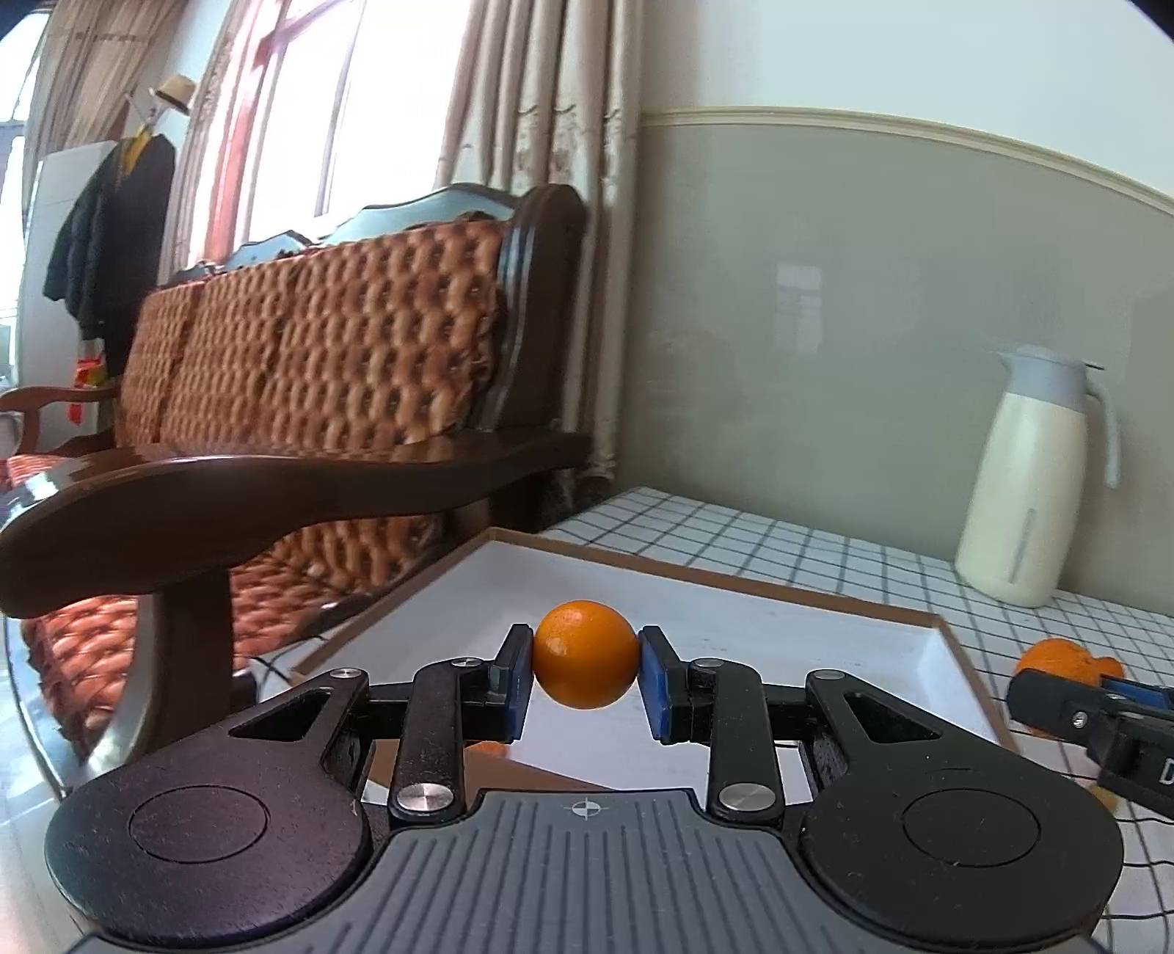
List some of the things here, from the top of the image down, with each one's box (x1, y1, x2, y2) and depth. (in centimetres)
- beige curtain: [437, 0, 643, 481], 65.1 cm
- beige curtain: [159, 0, 258, 282], 122.0 cm
- brown leather sofa: [0, 186, 588, 790], 76.6 cm
- white thermos jug: [956, 345, 1120, 607], 44.0 cm
- white tray: [297, 529, 1012, 795], 35.5 cm

